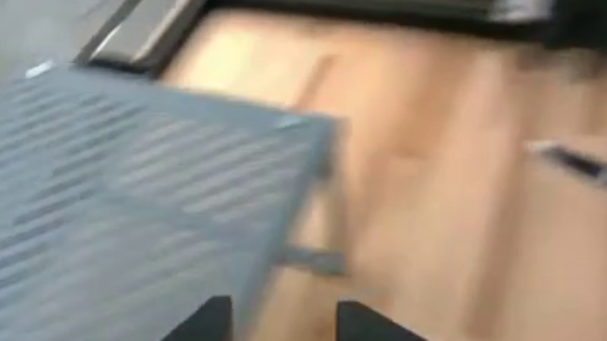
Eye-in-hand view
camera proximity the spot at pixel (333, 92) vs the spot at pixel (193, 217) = the spot at pixel (193, 217)
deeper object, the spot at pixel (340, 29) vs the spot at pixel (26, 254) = the spot at pixel (340, 29)
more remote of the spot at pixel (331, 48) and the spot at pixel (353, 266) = the spot at pixel (331, 48)
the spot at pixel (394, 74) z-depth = 50 cm
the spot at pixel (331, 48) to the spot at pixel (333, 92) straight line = 6 cm
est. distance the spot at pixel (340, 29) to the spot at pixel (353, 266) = 26 cm
